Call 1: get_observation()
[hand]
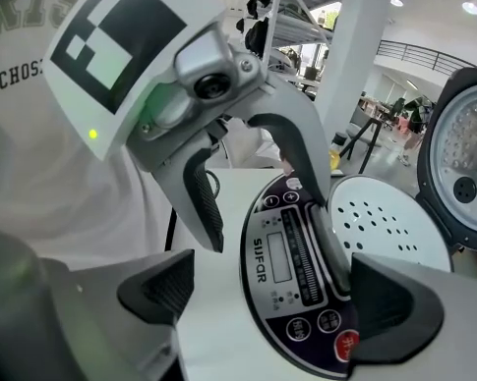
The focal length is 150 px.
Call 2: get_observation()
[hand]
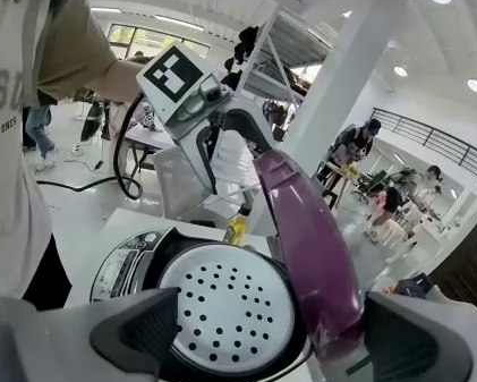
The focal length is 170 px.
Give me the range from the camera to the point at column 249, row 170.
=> 1.864 metres
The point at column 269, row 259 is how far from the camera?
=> 0.358 metres
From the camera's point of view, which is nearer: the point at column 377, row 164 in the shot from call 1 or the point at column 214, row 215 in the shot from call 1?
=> the point at column 214, row 215 in the shot from call 1
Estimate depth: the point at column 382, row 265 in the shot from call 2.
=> 1.744 metres
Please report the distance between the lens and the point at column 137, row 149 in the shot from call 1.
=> 0.113 metres
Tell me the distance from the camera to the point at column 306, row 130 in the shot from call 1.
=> 0.100 metres
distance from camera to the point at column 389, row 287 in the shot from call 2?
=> 0.657 metres
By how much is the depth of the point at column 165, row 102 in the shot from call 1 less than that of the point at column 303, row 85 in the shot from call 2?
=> 1.223 metres
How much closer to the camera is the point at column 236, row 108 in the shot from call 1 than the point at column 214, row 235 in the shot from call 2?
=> 0.532 metres
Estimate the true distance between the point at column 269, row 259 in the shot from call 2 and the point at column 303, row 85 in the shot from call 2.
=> 1.519 metres
